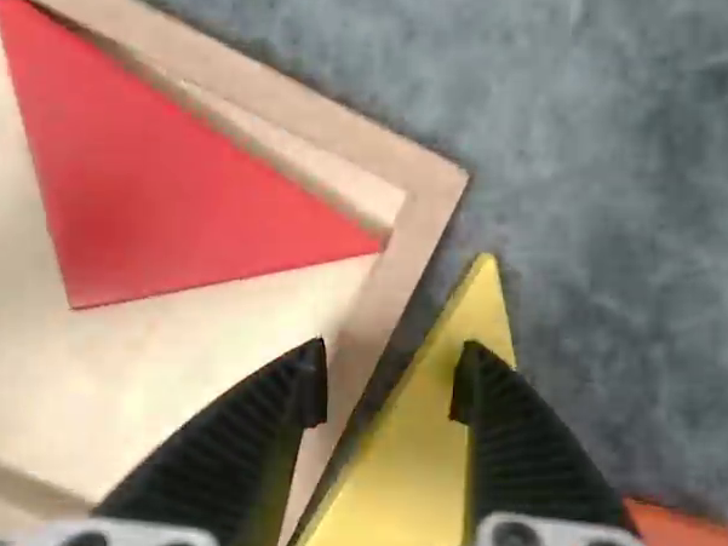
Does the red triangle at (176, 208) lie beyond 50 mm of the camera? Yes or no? Yes.
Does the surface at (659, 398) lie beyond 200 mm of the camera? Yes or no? No.
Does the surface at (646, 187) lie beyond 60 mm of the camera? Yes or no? Yes.
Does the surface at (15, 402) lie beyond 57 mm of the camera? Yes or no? Yes.
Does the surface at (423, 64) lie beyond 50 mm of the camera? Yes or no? Yes.
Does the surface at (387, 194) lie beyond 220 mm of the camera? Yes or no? No.
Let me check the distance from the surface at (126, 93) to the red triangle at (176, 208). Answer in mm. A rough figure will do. 26 mm.
